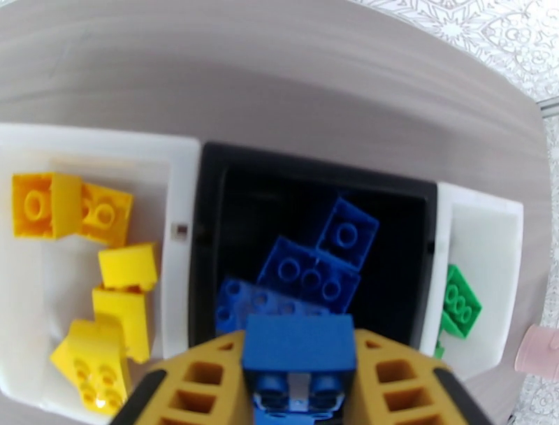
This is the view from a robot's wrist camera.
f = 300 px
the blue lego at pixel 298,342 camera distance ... 0.072 metres
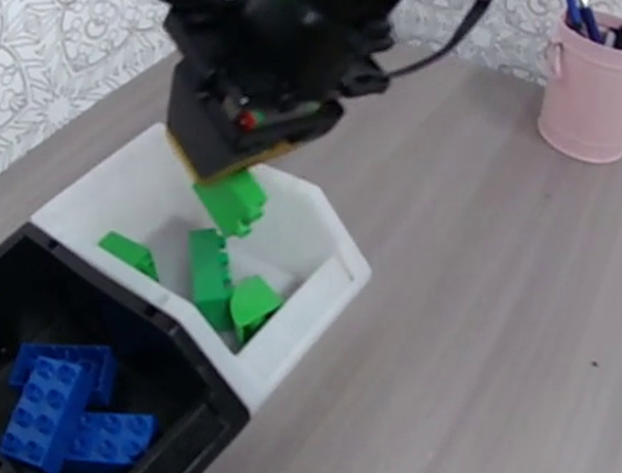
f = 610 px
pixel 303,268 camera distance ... 0.403 metres
